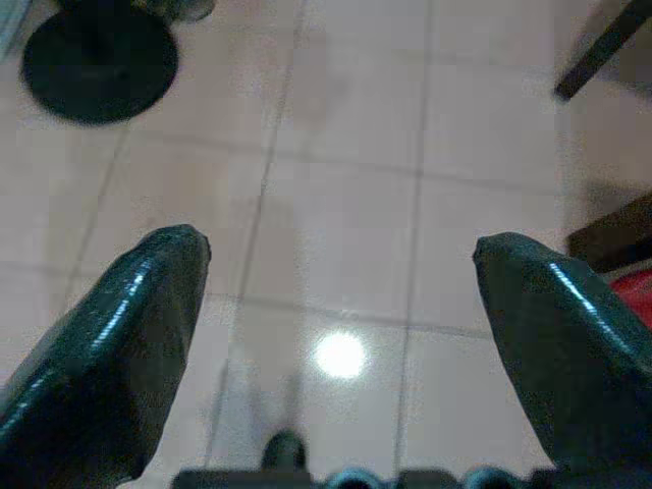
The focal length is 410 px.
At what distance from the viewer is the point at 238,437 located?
2.053ft

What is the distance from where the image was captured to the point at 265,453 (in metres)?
0.62

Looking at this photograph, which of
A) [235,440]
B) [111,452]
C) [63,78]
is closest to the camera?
[111,452]

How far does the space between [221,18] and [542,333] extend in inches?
39.70

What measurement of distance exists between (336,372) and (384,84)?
0.58 meters

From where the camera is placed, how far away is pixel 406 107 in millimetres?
851

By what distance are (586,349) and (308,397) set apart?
25.06 inches

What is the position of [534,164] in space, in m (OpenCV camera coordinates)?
(0.419, -0.151, 0.830)

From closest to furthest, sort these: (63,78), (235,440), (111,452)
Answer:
(111,452), (235,440), (63,78)

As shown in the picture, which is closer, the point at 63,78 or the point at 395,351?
the point at 395,351

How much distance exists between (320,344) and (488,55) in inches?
28.01

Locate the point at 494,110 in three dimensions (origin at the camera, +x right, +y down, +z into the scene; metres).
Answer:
(0.350, -0.267, 0.857)

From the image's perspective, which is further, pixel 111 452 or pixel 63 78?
pixel 63 78

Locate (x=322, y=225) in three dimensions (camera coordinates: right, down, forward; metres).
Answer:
(-0.005, -0.026, 0.763)

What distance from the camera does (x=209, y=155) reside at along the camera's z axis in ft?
2.65

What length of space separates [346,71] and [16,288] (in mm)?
732

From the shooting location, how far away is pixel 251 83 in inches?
33.75

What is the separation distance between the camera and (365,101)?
85.2 cm

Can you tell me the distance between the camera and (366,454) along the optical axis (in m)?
0.62

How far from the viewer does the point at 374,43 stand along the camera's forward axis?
89.9 centimetres

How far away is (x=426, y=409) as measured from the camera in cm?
65.3

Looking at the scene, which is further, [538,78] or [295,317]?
[538,78]

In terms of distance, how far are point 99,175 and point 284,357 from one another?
493mm
